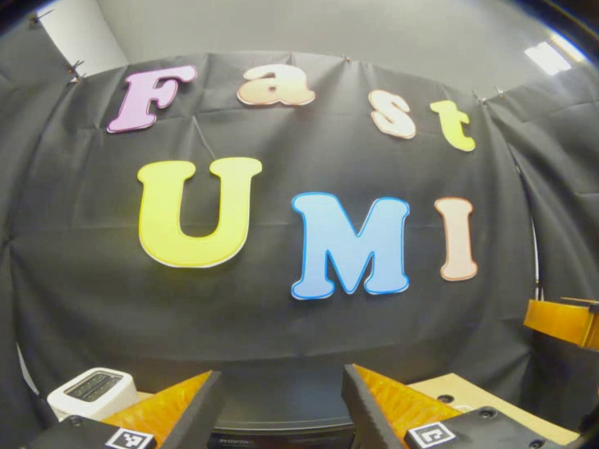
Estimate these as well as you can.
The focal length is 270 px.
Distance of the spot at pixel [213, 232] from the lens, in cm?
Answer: The spot at pixel [213, 232] sits about 65 centimetres away.
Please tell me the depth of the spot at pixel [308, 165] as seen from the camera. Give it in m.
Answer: Around 0.75 metres.
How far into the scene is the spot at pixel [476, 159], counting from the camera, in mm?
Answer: The depth is 889 millimetres.
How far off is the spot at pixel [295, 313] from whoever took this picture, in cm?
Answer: Around 65 centimetres.
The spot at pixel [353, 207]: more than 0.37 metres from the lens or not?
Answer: yep
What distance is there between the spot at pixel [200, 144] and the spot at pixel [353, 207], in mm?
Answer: Roughly 491 millimetres.
